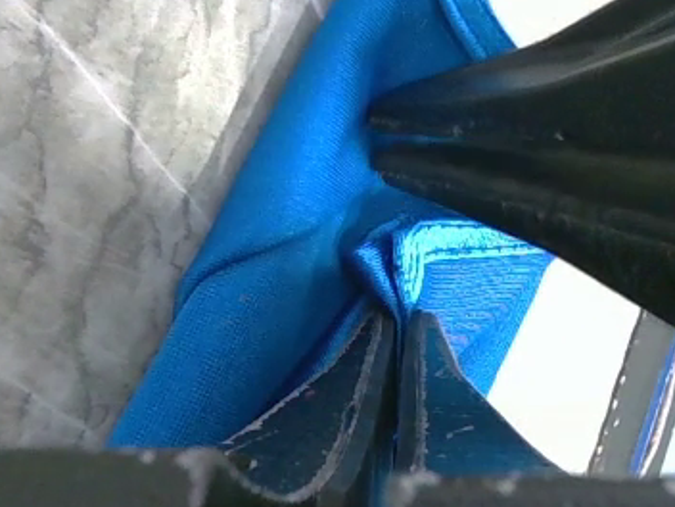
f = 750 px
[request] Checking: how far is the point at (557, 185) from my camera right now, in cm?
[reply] 10.0 cm
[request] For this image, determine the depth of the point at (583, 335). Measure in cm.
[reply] 26.4 cm
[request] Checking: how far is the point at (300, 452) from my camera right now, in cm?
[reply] 8.0 cm
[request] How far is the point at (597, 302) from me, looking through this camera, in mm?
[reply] 267 mm
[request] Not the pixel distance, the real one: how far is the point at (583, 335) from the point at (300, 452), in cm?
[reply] 20.6 cm
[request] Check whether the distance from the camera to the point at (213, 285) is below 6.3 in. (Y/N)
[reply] Y
